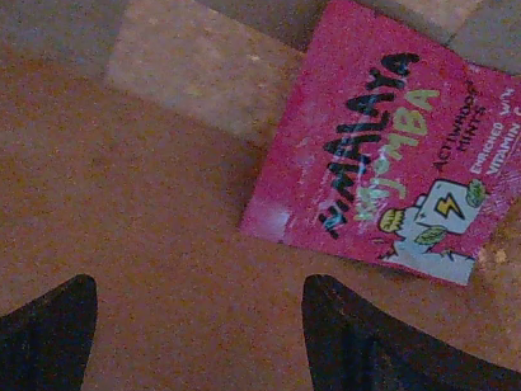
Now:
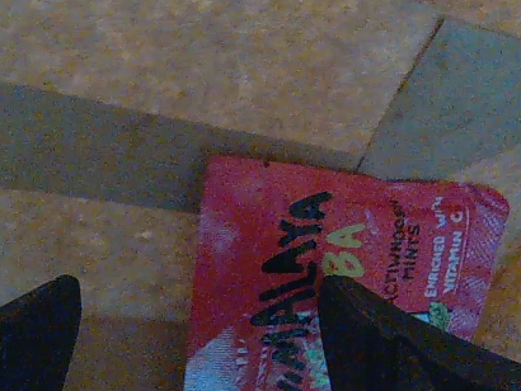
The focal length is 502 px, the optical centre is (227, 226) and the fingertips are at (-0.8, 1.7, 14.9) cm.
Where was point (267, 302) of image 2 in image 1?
[340, 135]
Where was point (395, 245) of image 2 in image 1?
[459, 118]
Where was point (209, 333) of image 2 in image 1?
[284, 150]
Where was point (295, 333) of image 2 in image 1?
[354, 169]
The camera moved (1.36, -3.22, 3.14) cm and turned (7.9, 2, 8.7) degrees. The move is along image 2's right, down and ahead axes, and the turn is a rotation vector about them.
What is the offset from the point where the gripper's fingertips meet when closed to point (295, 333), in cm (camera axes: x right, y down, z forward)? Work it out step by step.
Match in image 1: (354, 169)
Lens distortion: small
Corrected for the turn = (354, 169) rotated by (-7.9, -2, -8.7) degrees = (330, 221)
Shift in y = 221 - 333 = -112 px
Pixels from centre = 221 - 226 = -5 px
Depth = (focal length × move down - pixels from centre × move ahead) / shift = (502 × (-3.22) - (-5) × 3.14) / (-112) = (-1616.44 - (-15.7)) / (-112) = -1600.74 / (-112) = 14.3 cm
Right of the camera = (x - centre x) × depth / focal length = (295 - 227) × 14.3 / 502 = 1.9 cm
Down from the camera = (y - centre y) × depth / focal length = (333 - 226) × 14.3 / 502 = 3.0 cm
Offset = (right, down, depth) - fingertips = (1.9, 3.0, 14.3) - (-0.8, 1.7, 14.9) = (2.7, 1.3, -0.6) cm
Would closing now pinch that exact spot? maybe
